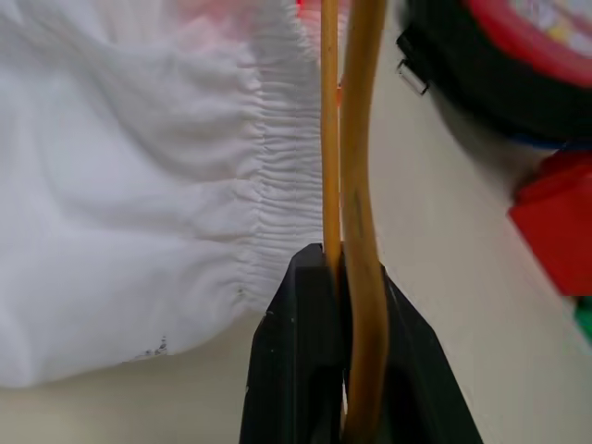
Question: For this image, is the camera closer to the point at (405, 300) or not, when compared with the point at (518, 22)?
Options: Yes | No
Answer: Yes

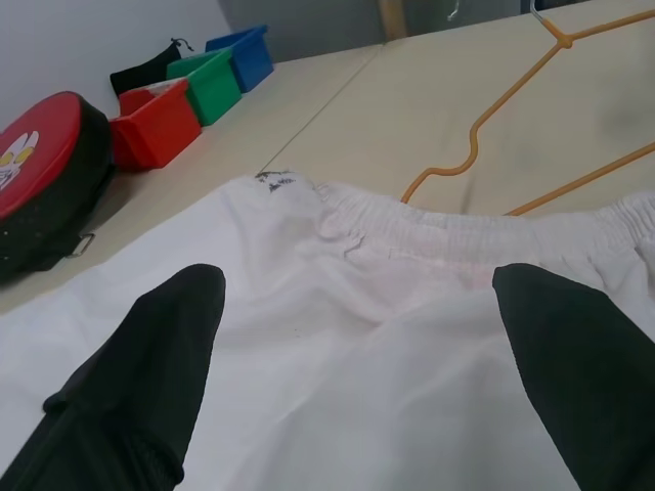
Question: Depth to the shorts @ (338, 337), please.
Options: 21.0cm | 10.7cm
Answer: 21.0cm

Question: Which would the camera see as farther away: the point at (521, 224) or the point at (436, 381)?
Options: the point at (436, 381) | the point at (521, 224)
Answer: the point at (521, 224)

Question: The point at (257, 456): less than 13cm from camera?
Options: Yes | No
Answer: No

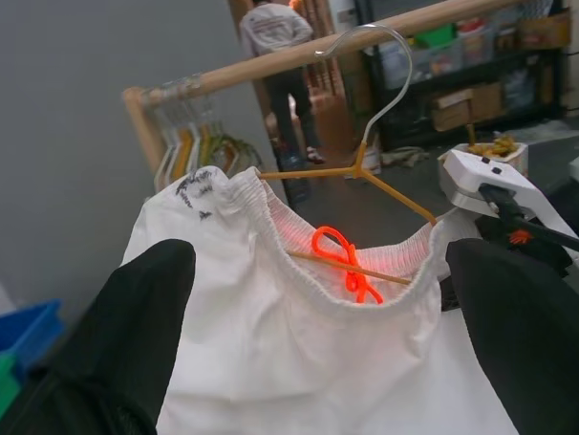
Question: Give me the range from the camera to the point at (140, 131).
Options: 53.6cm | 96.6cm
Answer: 53.6cm

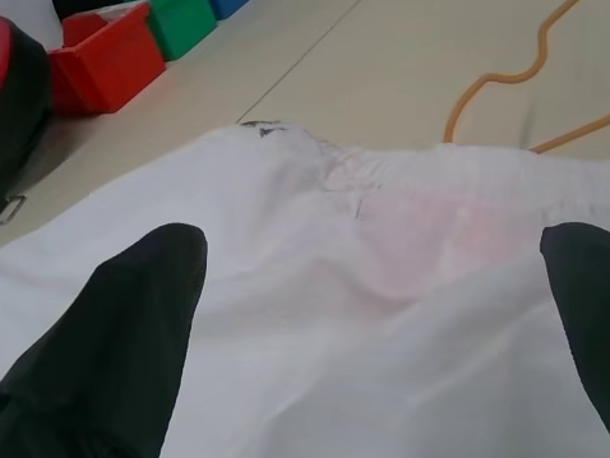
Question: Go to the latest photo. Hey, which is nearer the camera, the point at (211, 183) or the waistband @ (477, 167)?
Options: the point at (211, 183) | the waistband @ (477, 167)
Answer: the waistband @ (477, 167)

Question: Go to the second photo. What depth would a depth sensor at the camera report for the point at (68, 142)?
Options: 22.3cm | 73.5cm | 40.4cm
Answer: 40.4cm

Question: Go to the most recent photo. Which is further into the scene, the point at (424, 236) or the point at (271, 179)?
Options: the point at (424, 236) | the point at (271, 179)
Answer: the point at (271, 179)

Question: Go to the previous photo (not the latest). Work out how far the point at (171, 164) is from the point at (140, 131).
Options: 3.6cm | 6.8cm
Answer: 6.8cm

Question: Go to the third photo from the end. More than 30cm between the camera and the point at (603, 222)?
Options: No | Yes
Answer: No

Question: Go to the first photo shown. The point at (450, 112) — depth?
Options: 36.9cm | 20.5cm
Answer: 36.9cm

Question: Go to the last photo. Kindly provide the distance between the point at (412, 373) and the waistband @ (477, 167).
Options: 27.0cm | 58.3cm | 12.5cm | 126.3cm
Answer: 12.5cm

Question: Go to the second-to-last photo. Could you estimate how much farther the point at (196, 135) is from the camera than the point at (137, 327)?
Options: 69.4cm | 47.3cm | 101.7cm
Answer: 47.3cm

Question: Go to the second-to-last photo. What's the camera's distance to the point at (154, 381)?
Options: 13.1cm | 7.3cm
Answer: 7.3cm

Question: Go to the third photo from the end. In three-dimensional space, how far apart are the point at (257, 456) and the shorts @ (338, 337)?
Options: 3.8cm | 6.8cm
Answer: 6.8cm

